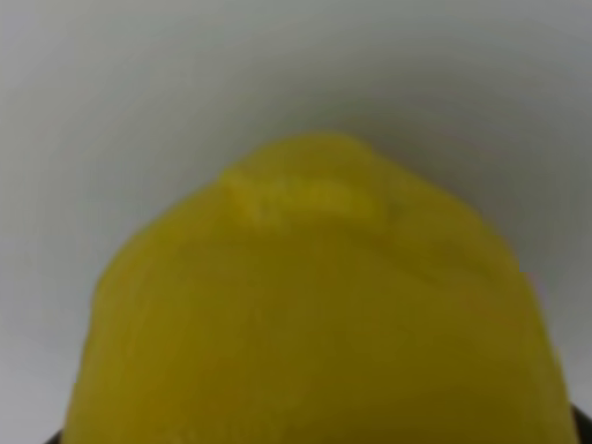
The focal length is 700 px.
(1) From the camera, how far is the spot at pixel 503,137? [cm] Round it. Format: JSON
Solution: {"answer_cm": 13}
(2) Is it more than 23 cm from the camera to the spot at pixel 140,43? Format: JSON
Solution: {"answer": false}
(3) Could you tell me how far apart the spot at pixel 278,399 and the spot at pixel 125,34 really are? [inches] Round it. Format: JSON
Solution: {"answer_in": 3}
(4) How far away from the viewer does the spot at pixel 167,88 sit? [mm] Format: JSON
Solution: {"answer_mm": 130}
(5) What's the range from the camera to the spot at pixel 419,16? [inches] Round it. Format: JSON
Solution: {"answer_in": 5}
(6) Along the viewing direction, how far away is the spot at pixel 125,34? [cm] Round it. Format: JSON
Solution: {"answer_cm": 13}
